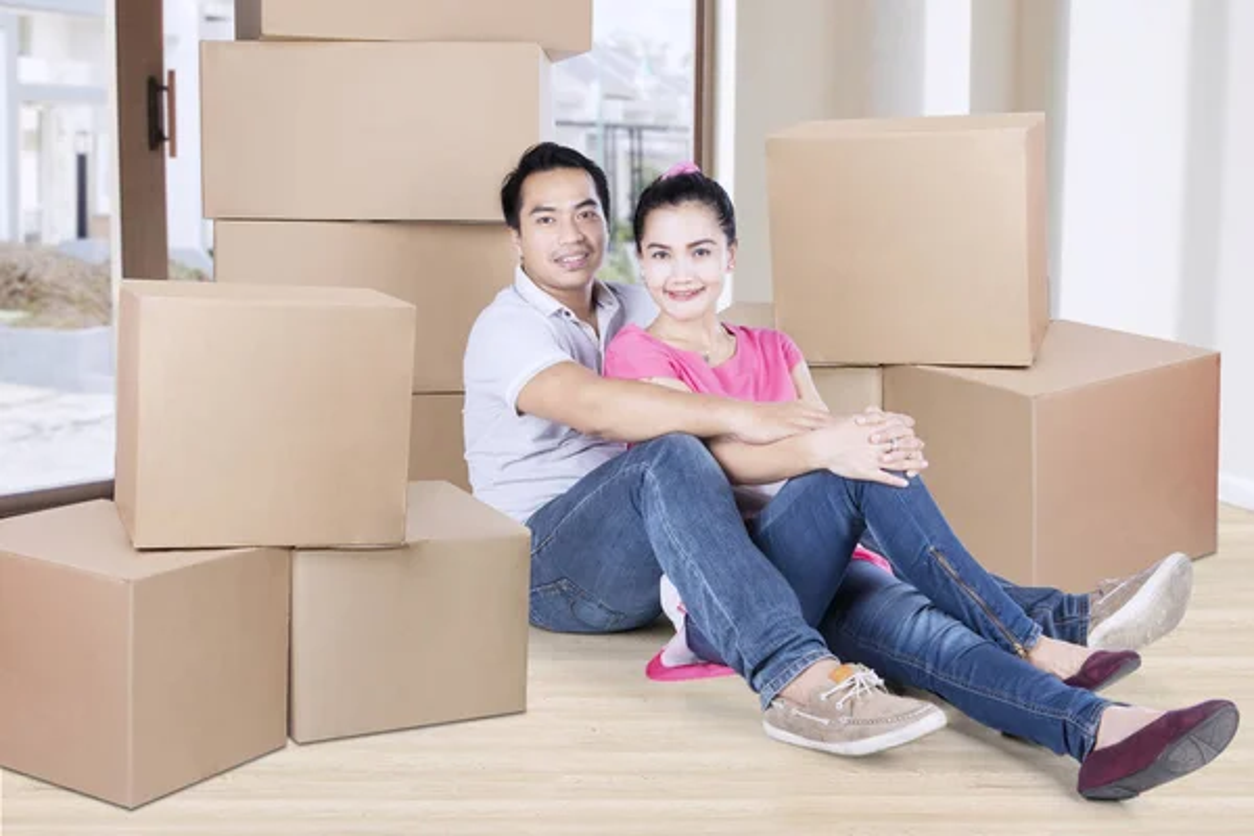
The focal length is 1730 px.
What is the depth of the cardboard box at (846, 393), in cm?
258.2
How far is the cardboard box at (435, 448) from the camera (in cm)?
275.6
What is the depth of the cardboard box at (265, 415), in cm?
171.6
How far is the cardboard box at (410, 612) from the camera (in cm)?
185.6
